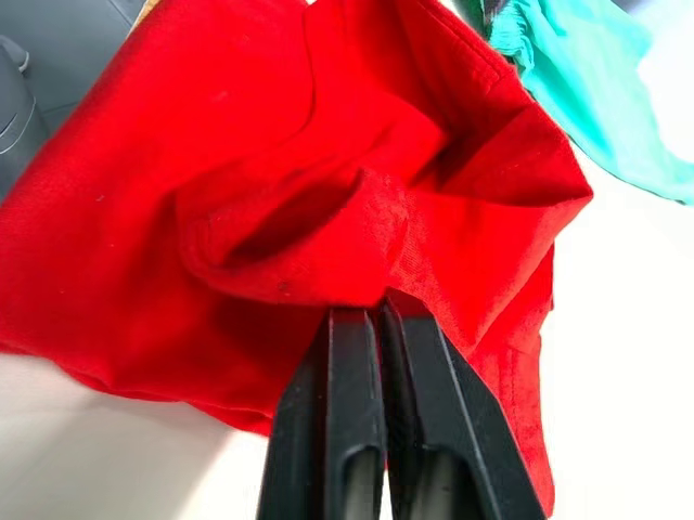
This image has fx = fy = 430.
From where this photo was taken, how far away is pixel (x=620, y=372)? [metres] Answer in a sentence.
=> From the lens, pixel (x=620, y=372) is about 0.229m away.
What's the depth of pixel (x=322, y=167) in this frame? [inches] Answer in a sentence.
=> Pixel (x=322, y=167) sits 6.1in from the camera.
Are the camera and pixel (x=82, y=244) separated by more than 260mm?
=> No.
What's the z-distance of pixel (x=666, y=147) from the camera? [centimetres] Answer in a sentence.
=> Pixel (x=666, y=147) appears at a camera distance of 44.4cm.
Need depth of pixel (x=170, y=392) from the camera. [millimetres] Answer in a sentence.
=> Pixel (x=170, y=392) sits 109mm from the camera.
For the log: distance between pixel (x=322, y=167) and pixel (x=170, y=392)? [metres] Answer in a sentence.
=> The Euclidean distance from pixel (x=322, y=167) to pixel (x=170, y=392) measures 0.090m.
